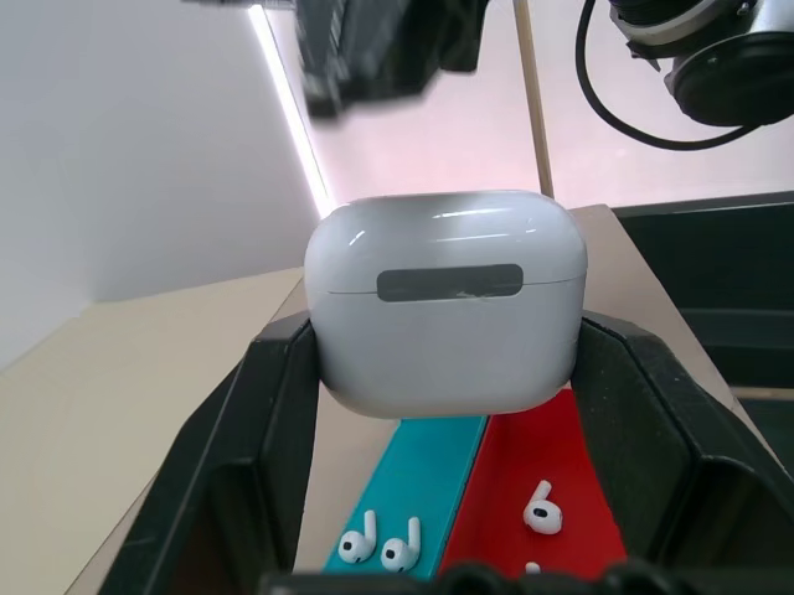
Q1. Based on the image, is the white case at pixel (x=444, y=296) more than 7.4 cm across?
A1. Nope

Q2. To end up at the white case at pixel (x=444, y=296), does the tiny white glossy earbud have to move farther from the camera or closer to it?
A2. Closer

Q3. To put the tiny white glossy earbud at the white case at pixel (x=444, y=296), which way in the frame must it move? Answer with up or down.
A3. Up

